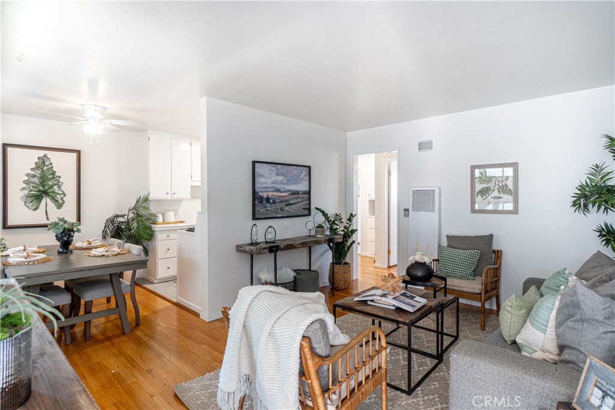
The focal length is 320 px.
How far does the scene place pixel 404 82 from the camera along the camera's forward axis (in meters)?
3.16

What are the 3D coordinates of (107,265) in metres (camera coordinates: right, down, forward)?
(-1.87, 0.56, 3.01)

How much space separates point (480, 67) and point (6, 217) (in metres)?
5.85

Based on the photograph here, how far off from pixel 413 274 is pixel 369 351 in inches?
61.6

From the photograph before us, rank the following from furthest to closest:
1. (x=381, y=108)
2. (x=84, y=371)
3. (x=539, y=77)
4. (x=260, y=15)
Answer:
(x=381, y=108) → (x=539, y=77) → (x=84, y=371) → (x=260, y=15)

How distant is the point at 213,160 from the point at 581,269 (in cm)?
354

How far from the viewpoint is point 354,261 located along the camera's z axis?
18.0ft

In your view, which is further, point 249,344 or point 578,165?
point 578,165

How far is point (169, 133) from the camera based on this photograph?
5.61m

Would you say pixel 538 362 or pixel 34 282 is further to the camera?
pixel 34 282

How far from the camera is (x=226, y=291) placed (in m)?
3.82

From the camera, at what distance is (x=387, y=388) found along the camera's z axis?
2359 mm

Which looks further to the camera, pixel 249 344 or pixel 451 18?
pixel 451 18

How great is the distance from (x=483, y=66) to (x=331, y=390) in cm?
280

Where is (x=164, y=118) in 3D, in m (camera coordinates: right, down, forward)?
(-2.04, -1.23, 4.60)

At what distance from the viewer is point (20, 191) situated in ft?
14.3

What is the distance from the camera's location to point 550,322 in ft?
5.59

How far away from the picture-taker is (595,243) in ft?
11.0

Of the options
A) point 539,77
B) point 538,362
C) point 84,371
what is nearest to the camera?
point 538,362

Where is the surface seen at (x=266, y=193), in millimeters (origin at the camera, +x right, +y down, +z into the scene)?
(-532, -154, 4230)

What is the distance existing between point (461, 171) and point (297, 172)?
7.25 feet

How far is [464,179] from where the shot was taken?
13.9 feet

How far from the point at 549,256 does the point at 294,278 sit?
9.70ft
